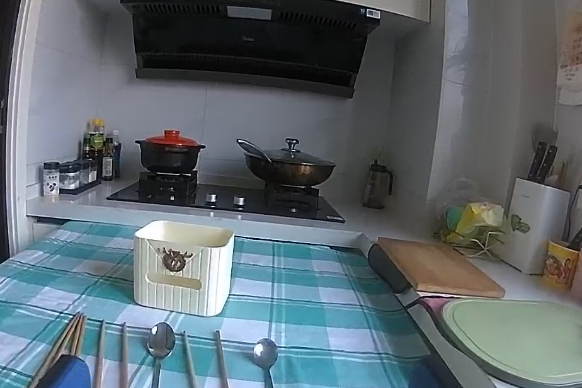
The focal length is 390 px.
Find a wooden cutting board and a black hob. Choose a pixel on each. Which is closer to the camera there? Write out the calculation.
Wooden cutting board: at (435, 268), depth ≈ 75.0 cm
Black hob: at (155, 189), depth ≈ 129.0 cm
Comparison: 75.0 < 129.0
Closer: wooden cutting board
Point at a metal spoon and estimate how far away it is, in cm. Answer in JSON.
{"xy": [263, 351], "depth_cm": 52.7}
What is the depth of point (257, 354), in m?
0.53
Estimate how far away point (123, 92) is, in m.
1.50
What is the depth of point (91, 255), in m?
0.84
